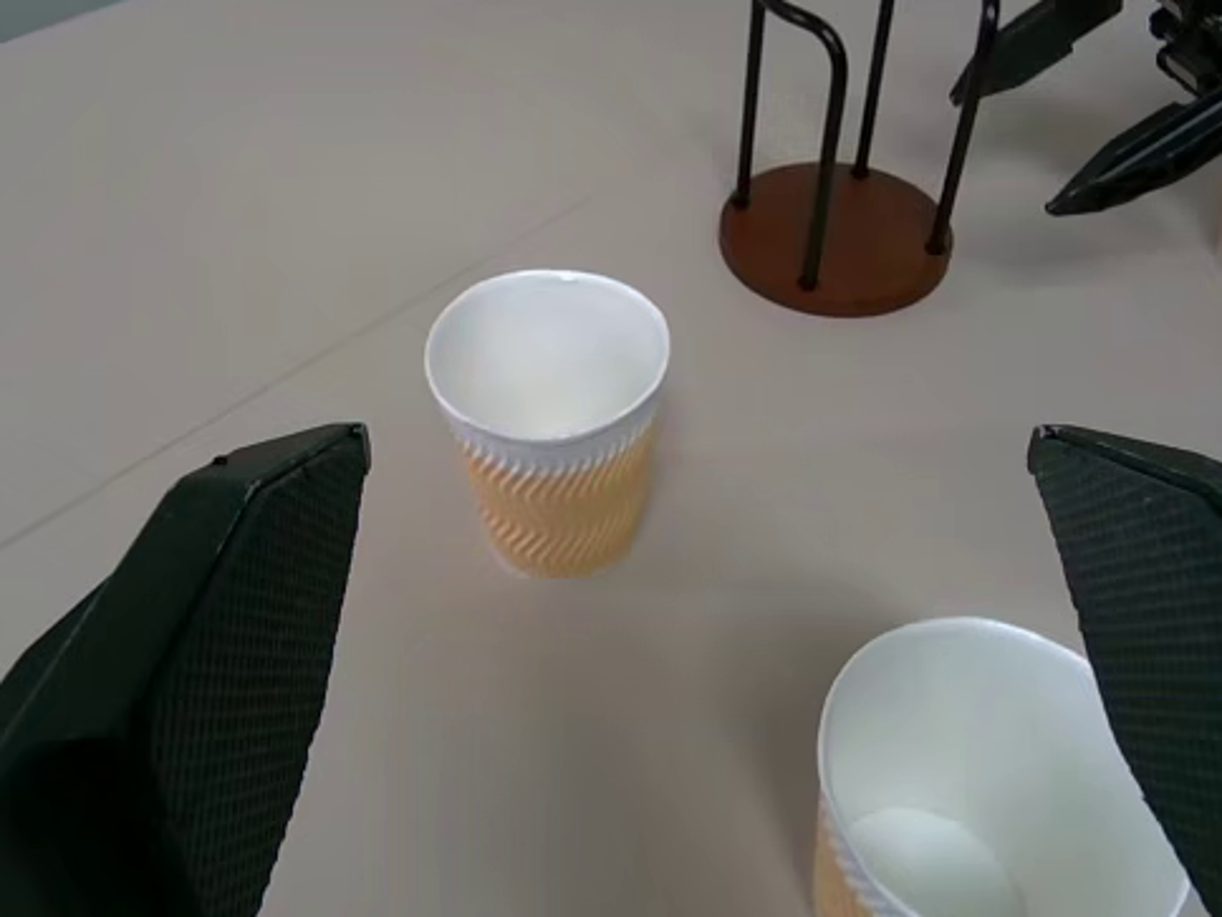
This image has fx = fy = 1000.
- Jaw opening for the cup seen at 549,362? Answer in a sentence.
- The width of the cup seen at 549,362 is 5.7 cm.
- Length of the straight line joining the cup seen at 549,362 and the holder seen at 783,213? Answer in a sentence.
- A string stretched from the cup seen at 549,362 to the holder seen at 783,213 would measure 18.7 cm.
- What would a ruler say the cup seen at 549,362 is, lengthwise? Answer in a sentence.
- From one end to the other, the cup seen at 549,362 is roughly 9.6 cm.
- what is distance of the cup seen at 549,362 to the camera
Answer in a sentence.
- The cup seen at 549,362 appears at a camera distance of 31.9 cm.
